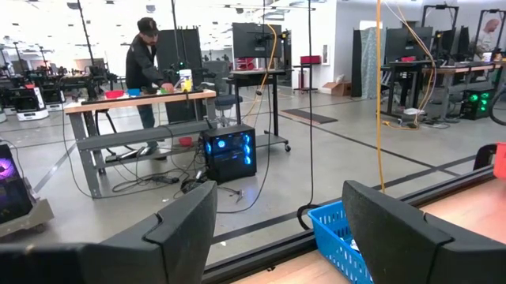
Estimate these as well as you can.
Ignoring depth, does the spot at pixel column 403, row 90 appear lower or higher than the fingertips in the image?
Higher.

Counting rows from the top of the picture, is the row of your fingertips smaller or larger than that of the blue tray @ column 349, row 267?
Smaller.

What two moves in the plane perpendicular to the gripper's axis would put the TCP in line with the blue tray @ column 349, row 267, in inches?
Right 3.5 inches; down 6.4 inches.

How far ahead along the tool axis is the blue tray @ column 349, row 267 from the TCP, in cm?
About 11.4 centimetres.

